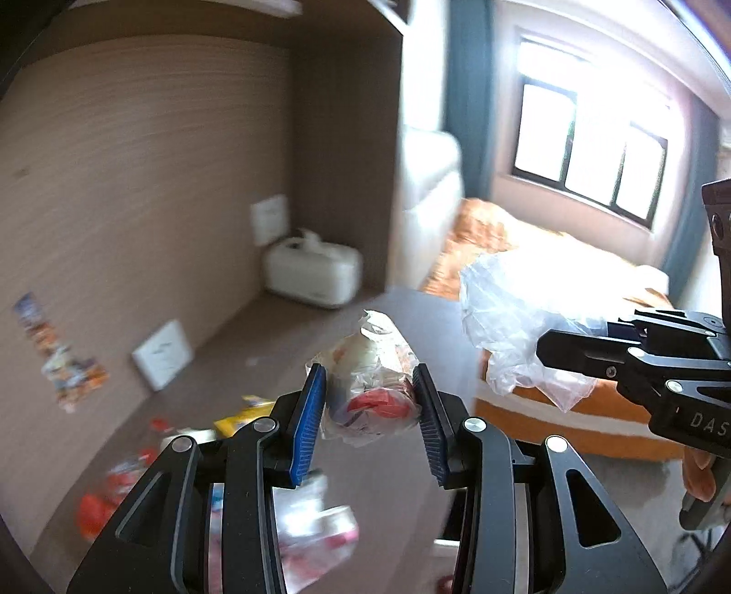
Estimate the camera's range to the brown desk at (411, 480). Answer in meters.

0.275 meters

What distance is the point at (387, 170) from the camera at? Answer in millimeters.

434 millimeters

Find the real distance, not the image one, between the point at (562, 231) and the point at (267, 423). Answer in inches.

104.9 inches

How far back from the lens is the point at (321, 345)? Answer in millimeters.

451 millimeters

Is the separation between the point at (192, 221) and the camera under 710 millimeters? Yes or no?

Yes

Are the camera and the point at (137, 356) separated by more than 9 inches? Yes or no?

Yes

